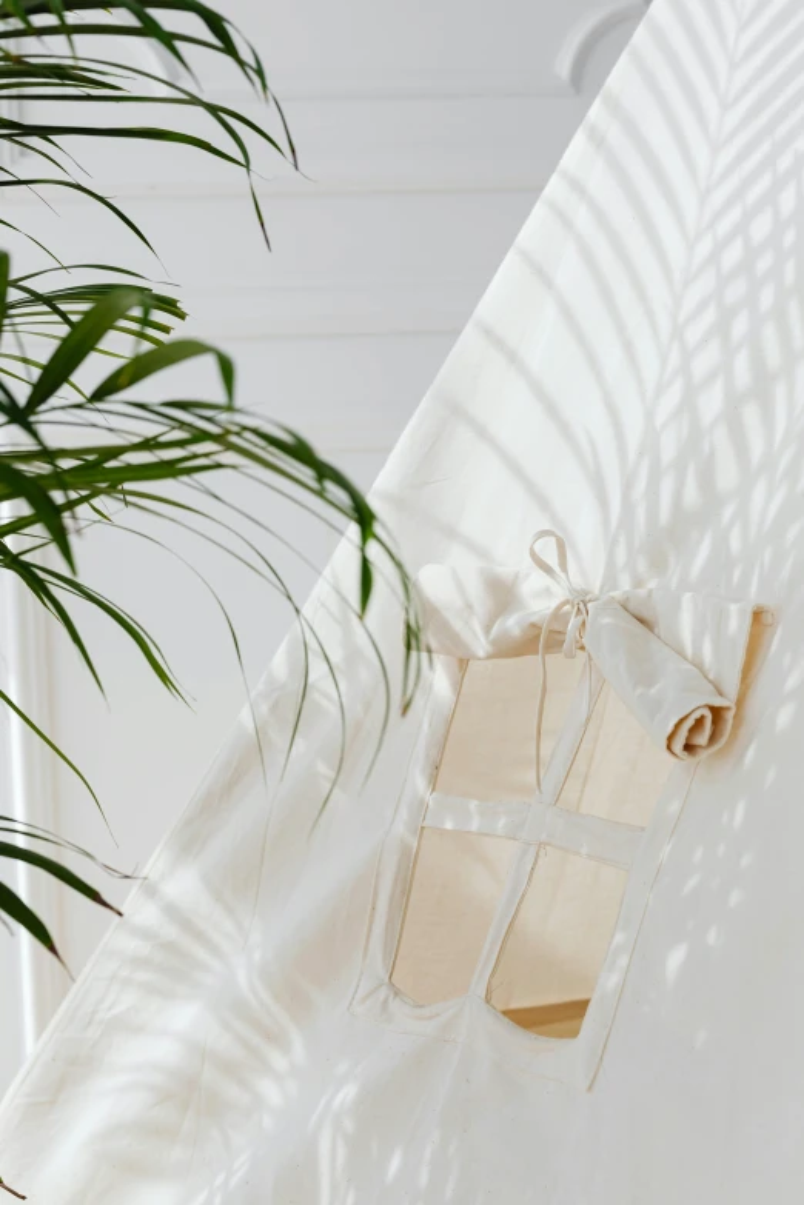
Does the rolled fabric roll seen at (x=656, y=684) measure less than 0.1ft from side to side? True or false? False.
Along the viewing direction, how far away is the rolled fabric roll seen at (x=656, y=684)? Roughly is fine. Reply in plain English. In this image, the depth of the rolled fabric roll seen at (x=656, y=684) is roughly 5ft.
